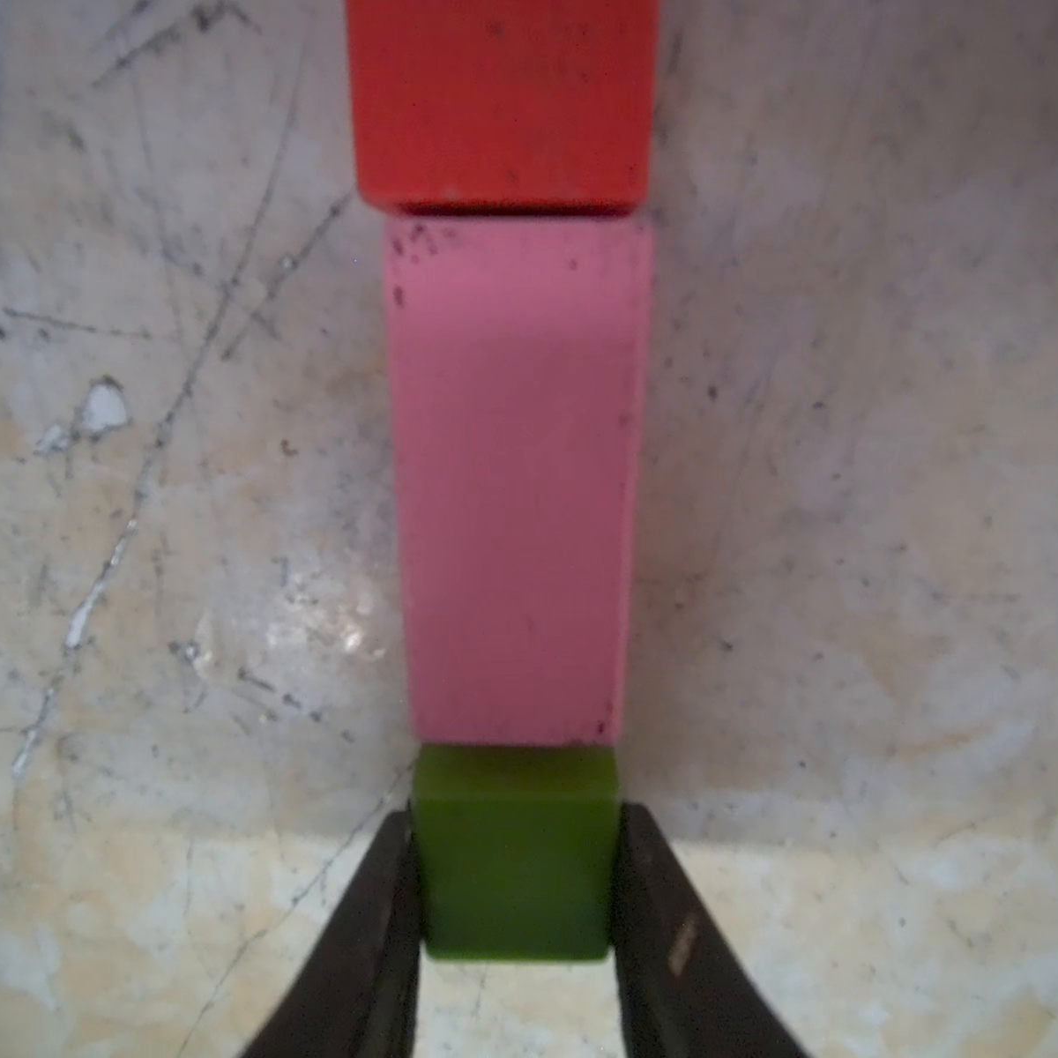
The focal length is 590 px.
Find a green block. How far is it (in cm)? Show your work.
Location: (514, 809)
Edges: (514, 959), (516, 746)
Apparent size = sqrt((516 - 514)**2 + (959 - 746)**2) = 213 px
Physical size ~ 3.1 cm
Distance from the camera = focal length * physical size / apparent size = 590 * 3.1 / 213 = 8.6 cm
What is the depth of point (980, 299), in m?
0.077
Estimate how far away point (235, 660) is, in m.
0.095
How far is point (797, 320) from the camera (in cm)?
7.8
